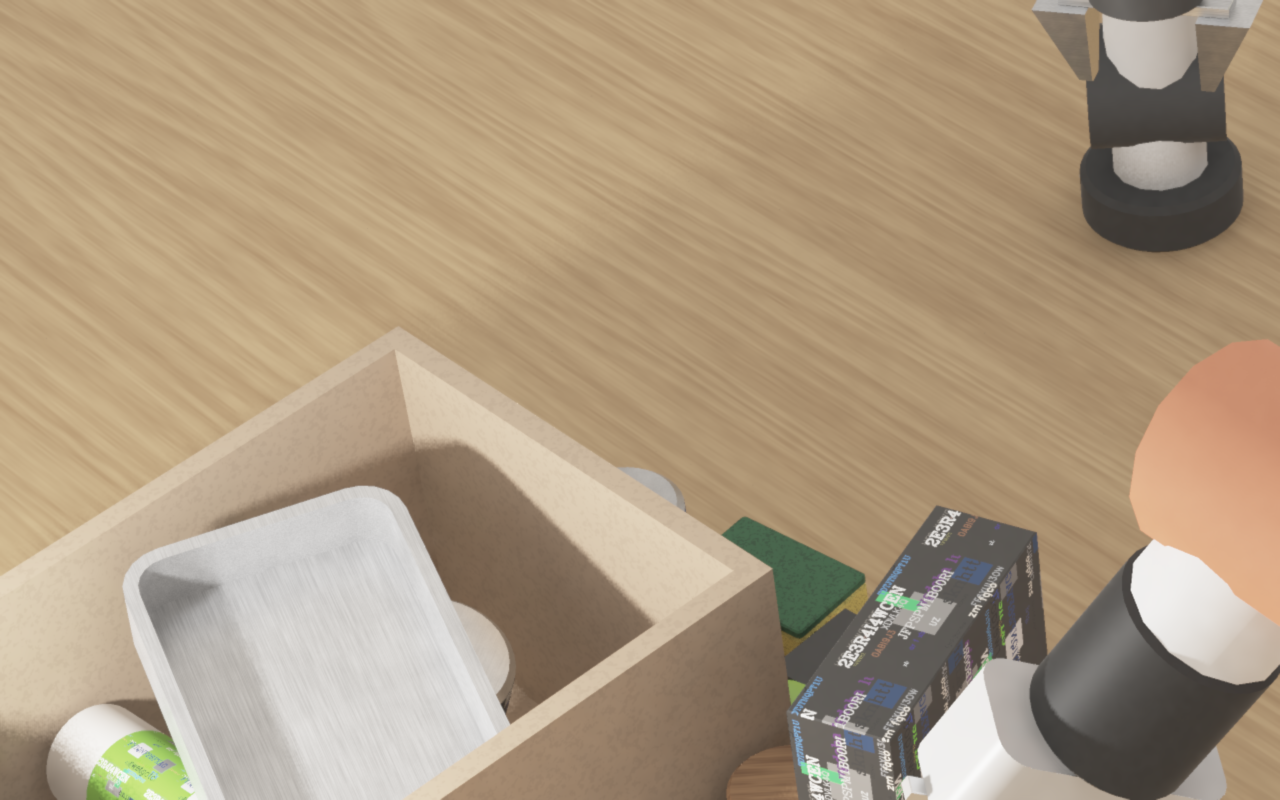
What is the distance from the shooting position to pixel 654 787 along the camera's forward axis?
7.464 feet

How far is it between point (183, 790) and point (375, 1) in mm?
920

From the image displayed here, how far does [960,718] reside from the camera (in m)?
1.80

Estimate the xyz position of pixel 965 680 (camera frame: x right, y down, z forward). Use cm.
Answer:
(15.8, 13.7, 220.5)

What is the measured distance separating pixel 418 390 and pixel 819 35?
650mm

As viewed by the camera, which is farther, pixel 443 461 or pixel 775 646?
pixel 443 461

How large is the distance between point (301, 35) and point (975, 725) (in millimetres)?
1386

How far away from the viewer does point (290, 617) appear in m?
2.35

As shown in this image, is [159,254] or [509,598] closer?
[509,598]

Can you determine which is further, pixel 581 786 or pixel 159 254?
pixel 159 254

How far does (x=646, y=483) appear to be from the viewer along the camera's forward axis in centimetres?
249.7

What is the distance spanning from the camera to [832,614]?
2532mm

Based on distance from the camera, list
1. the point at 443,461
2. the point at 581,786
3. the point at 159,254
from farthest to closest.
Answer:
the point at 159,254
the point at 443,461
the point at 581,786

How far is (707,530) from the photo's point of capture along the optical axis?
7.520ft

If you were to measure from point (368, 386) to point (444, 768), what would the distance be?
25.3 cm

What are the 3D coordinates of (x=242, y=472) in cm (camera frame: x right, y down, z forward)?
(-21.1, 3.8, 239.9)

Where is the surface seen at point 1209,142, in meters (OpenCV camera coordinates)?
(0.352, -0.159, 2.798)

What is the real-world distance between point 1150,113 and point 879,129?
0.797ft

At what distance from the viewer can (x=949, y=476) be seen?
2639 mm

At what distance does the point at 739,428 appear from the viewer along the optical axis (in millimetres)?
2696

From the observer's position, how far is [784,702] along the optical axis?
91.27 inches

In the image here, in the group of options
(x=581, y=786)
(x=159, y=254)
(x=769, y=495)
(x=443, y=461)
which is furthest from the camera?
(x=159, y=254)

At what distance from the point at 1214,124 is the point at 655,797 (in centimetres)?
66.7
